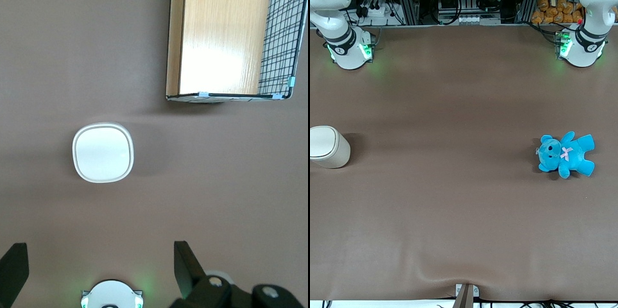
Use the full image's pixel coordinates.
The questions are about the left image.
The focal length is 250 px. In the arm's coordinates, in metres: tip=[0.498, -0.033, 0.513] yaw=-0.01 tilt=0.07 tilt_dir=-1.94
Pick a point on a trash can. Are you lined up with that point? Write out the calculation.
Trash can: pixel (103, 152)
Going straight down, the gripper lands at: (119, 143)
Gap right in the picture ≈ -0.036 m
Gap up in the picture ≈ -0.019 m
Picture right, in the arm's axes = (cos(yaw), sin(yaw)) = (cos(-0.01), sin(-0.01)) = (1.000, -0.010)
Picture up, in the arm's axes = (-sin(yaw), cos(yaw)) = (0.010, 1.000)
Move = gap right × picture right + gap up × picture up = -0.036 × (1.000, -0.010) + (-0.019) × (0.010, 1.000) = (-0.036, -0.019) m
New position = tip + move = (0.498, -0.033) + (-0.036, -0.019) = (0.462, -0.052) m
Length of the move = √((-0.036)² + (-0.019)²) = 0.041 m
Lined up (within 0.02 m)? 0.041 ≥ 0.02, so no
